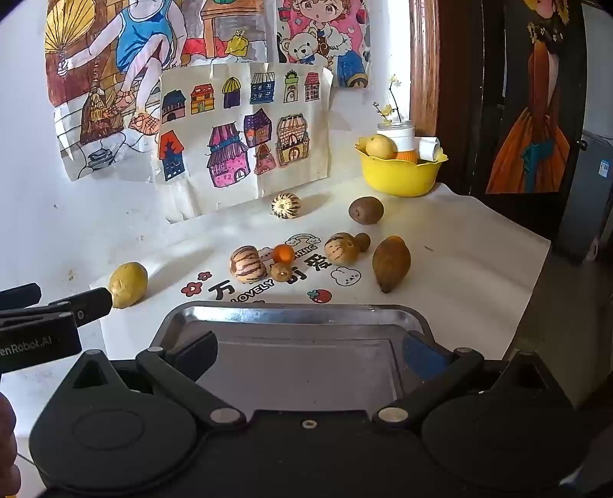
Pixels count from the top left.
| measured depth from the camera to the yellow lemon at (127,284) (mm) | 330 |
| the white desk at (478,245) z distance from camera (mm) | 448 |
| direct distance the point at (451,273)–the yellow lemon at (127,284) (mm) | 462 |
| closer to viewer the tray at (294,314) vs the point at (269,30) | tray at (294,314) |
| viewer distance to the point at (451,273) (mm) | 393 |
